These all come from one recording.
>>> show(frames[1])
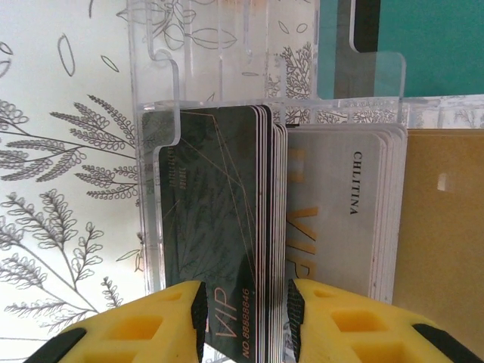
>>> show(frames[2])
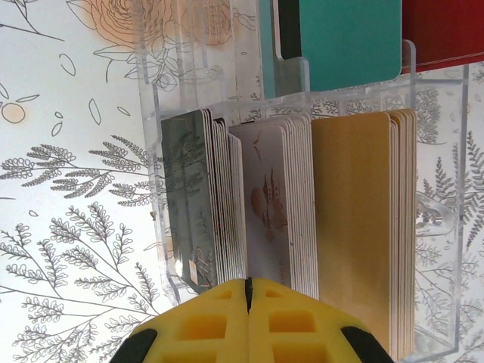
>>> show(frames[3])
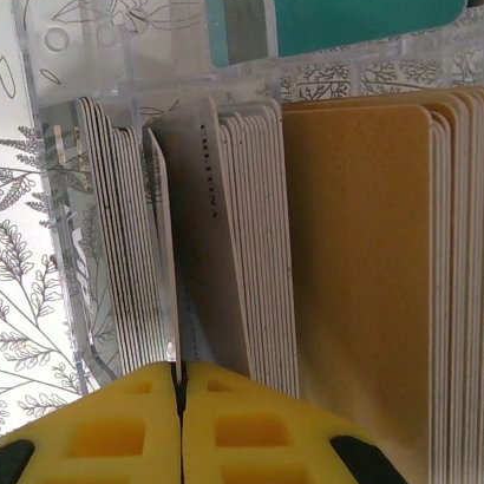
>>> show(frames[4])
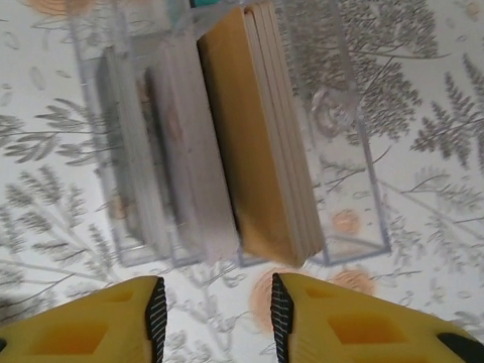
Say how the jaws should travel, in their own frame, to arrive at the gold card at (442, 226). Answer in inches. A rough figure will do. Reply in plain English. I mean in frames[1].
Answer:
The three-part move needed to put the fingertips on the gold card at (442, 226) is 2in to the right, 1in up and 0in forward.
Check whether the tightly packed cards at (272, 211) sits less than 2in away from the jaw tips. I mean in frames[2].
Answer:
Yes
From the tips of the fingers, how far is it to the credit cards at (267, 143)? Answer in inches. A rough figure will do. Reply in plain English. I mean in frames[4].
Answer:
The distance separating the credit cards at (267, 143) from the fingertips is 2in.
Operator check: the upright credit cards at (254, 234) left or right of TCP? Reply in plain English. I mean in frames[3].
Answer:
To reach the upright credit cards at (254, 234), the hand has to go right.
